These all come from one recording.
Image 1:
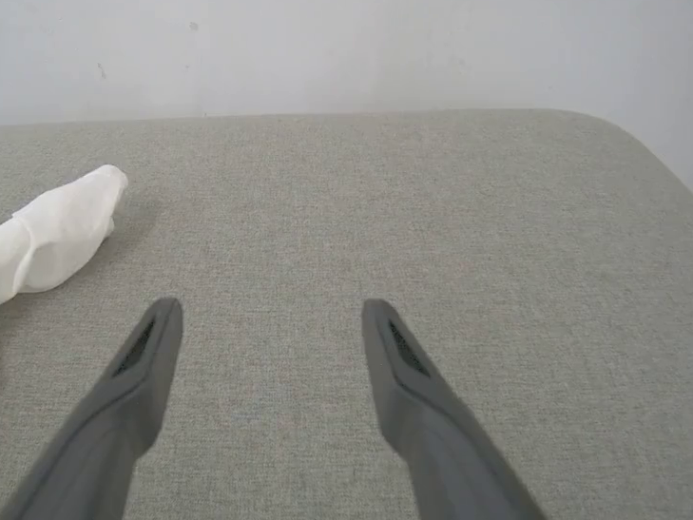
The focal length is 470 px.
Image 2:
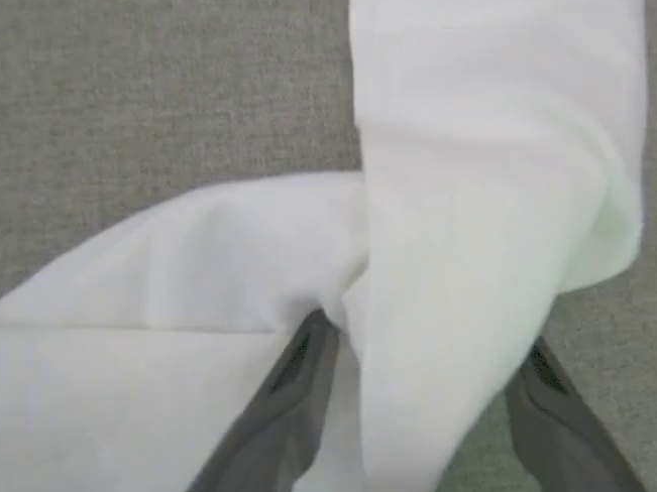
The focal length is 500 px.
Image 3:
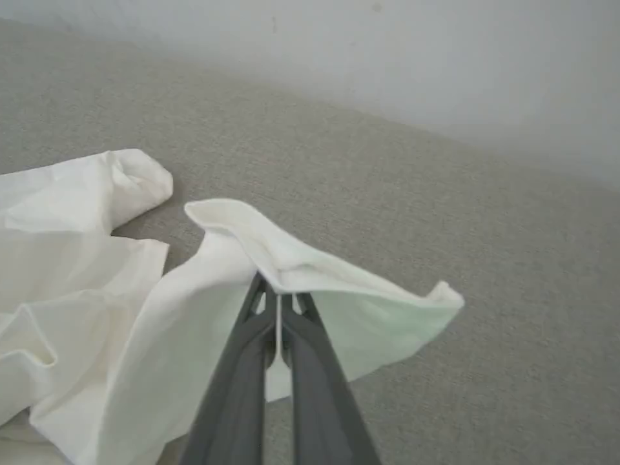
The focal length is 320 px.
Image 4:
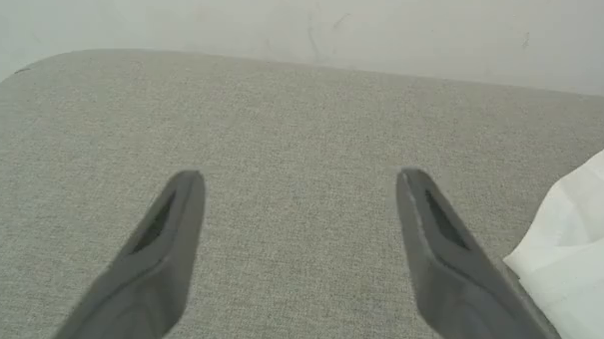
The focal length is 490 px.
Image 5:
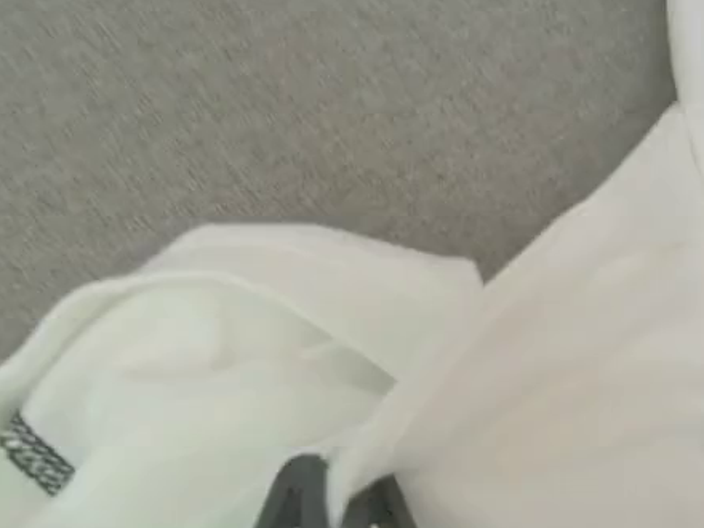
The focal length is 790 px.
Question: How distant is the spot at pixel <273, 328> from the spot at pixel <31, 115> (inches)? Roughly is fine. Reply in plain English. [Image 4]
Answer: 11 in or so.

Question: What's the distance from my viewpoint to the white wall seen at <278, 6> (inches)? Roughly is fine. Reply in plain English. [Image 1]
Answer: Roughly 20 in from the viewpoint.

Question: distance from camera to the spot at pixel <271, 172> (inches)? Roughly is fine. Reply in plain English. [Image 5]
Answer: About 7 in from the camera.

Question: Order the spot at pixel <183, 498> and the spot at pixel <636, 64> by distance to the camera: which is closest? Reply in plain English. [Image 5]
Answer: the spot at pixel <183, 498>

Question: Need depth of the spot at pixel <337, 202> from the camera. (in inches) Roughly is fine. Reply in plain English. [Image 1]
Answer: Somewhere near 14 in.

